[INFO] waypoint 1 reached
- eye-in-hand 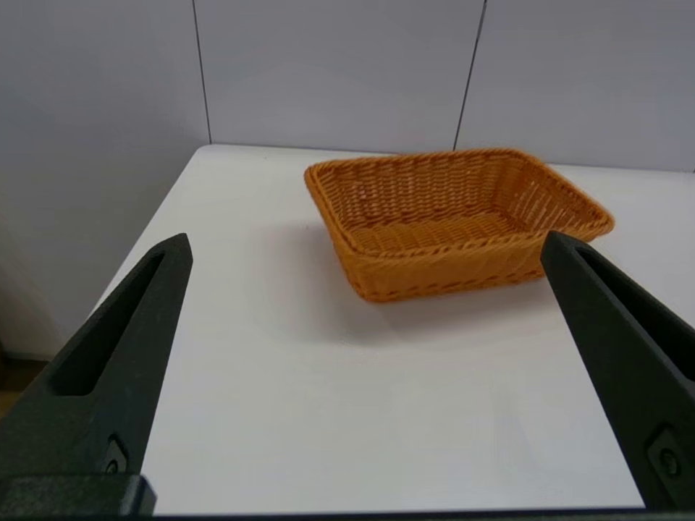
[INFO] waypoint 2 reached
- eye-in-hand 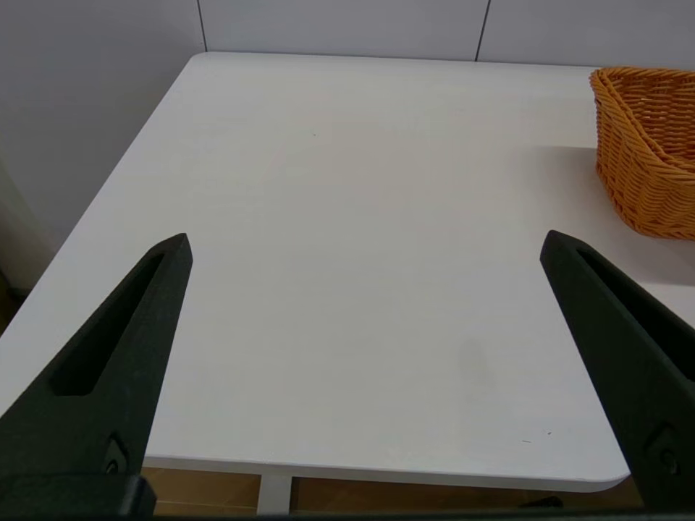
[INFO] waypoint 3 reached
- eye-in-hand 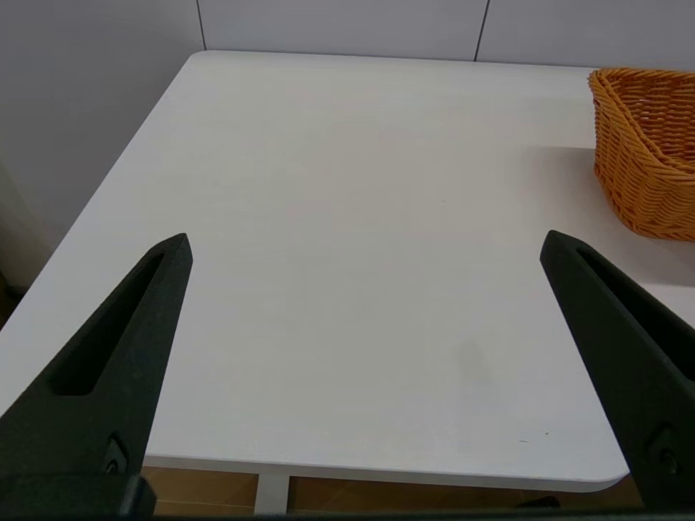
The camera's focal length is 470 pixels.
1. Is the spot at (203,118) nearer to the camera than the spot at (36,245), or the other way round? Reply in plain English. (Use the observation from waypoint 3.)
Of the spot at (36,245) and the spot at (203,118), the shallower in depth is the spot at (203,118).
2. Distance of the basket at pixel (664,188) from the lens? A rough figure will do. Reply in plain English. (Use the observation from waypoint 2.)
The image puts the basket at pixel (664,188) at a depth of 361 millimetres.
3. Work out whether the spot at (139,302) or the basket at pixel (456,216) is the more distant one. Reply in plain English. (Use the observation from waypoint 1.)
Of the spot at (139,302) and the basket at pixel (456,216), the one farther from the camera is the basket at pixel (456,216).
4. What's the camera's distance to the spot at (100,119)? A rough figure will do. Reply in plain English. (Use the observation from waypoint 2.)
The camera sees the spot at (100,119) at a depth of 752 millimetres.
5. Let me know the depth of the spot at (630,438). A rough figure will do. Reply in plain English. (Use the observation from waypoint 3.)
The spot at (630,438) sits 87 millimetres from the camera.
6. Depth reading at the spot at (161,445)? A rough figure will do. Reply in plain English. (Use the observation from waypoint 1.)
In camera coordinates, the spot at (161,445) has a depth of 340 millimetres.
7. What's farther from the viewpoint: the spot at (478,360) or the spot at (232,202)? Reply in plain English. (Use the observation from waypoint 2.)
Out of the spot at (478,360) and the spot at (232,202), the one further from the camera is the spot at (232,202).
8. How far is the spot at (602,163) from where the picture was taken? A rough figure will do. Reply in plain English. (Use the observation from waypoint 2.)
The spot at (602,163) is at a depth of 465 millimetres.
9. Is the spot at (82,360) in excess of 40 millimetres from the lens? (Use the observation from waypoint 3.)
Yes
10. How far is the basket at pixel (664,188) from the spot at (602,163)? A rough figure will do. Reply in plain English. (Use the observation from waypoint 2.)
The vector from the basket at pixel (664,188) to the spot at (602,163) has a length of 112 millimetres.
